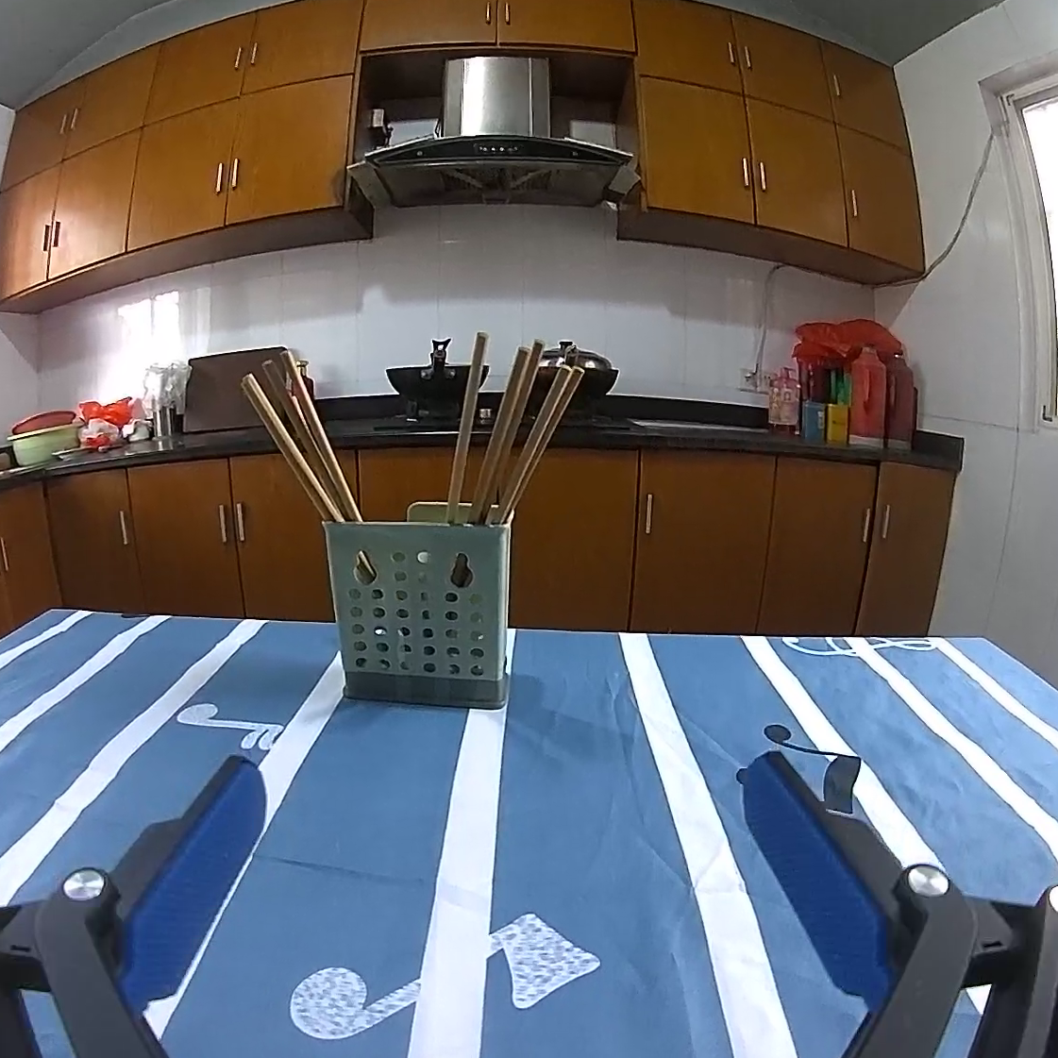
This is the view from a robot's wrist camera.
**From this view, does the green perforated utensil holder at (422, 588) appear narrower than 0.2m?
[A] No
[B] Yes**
[B] Yes

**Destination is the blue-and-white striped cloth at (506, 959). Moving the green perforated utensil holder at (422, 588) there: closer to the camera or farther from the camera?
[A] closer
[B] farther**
[A] closer

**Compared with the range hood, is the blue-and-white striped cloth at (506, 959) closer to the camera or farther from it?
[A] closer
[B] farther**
[A] closer

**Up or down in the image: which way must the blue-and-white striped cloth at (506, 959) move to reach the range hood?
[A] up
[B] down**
[A] up

